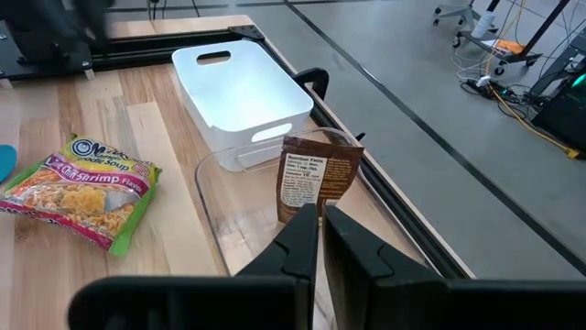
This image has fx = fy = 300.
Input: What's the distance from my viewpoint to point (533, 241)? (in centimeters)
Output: Approx. 152.5 centimeters.
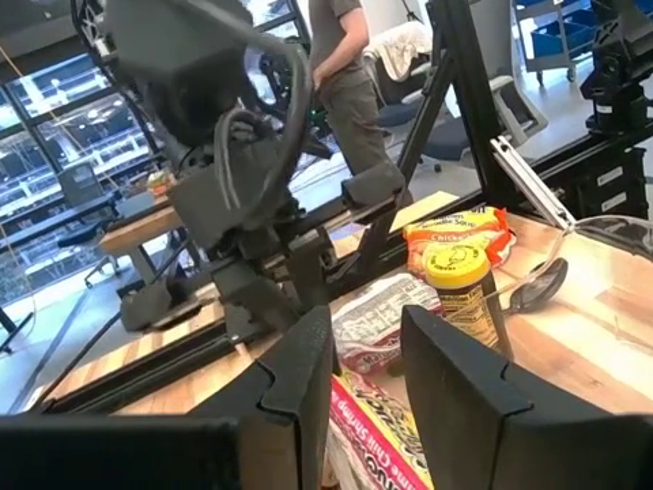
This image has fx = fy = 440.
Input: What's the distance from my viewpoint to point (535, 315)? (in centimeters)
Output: Approx. 41.8 centimeters.
